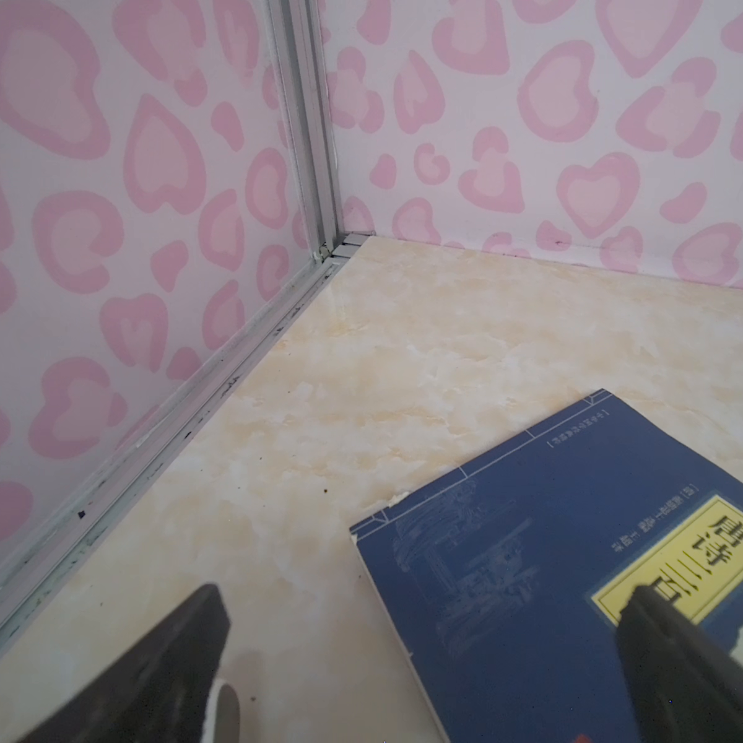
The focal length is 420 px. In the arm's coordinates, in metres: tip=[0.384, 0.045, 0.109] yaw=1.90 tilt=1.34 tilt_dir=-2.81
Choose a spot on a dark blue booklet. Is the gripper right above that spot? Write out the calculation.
Dark blue booklet: pixel (549, 546)
Going straight down, the gripper lands at: (416, 731)
Offset right in the image ≈ 0.065 m
Offset up in the image ≈ 0.062 m
Image right, in the arm's axes = (cos(yaw), sin(yaw)) = (cos(1.90), sin(1.90)) = (-0.323, 0.946)
Image up, in the arm's axes = (-sin(yaw), cos(yaw)) = (-0.946, -0.323)
Move = offset right * image right + offset up * image up = 0.065 * (-0.323, 0.946) + 0.062 * (-0.946, -0.323) = (-0.080, 0.041) m
Goal = tip + move = (0.384, 0.045) + (-0.080, 0.041) = (0.304, 0.086) m
Distance to move = sqrt((-0.080)^2 + 0.041^2) = 0.090 m
Lined up (within 0.02 m)? 0.090 >= 0.02, so no
